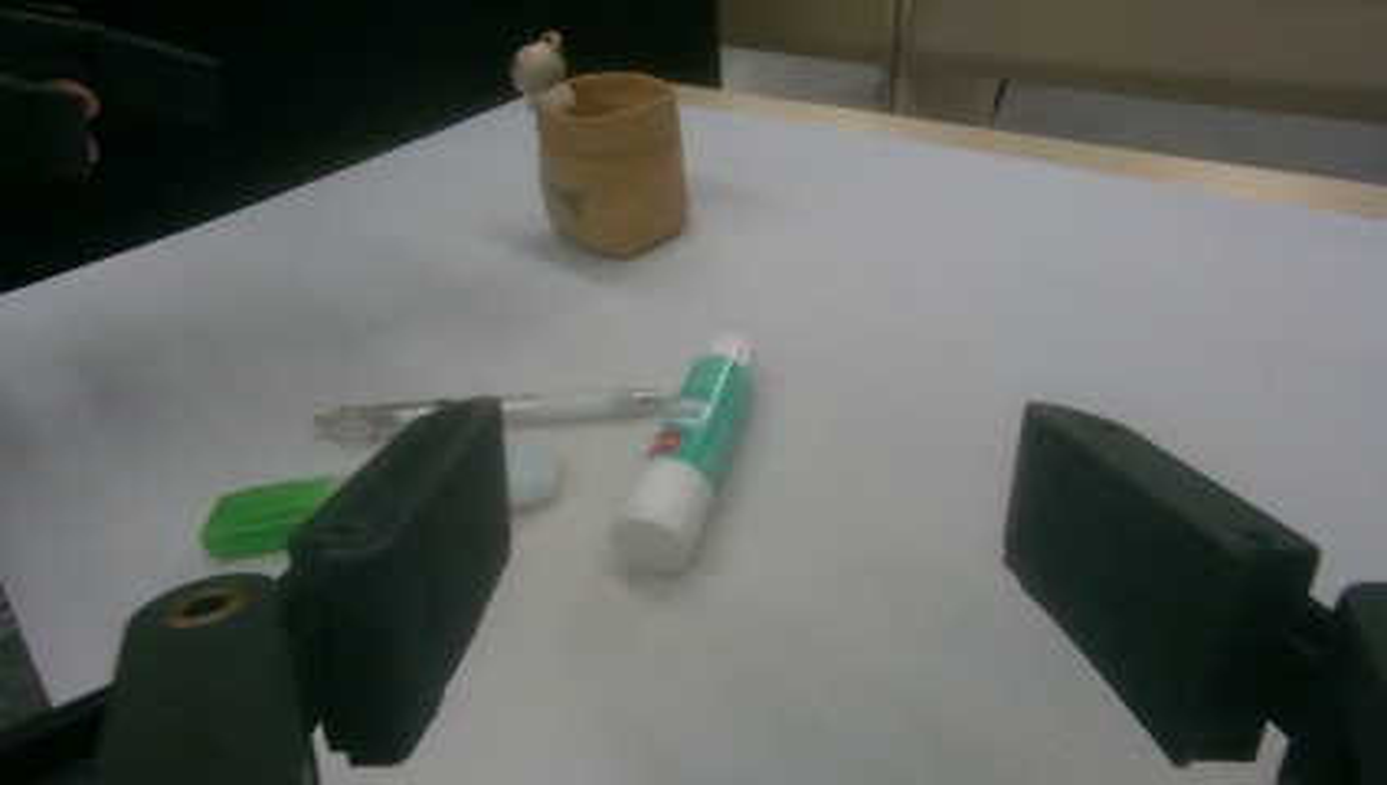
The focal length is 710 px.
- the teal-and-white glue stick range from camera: 21cm
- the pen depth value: 28cm
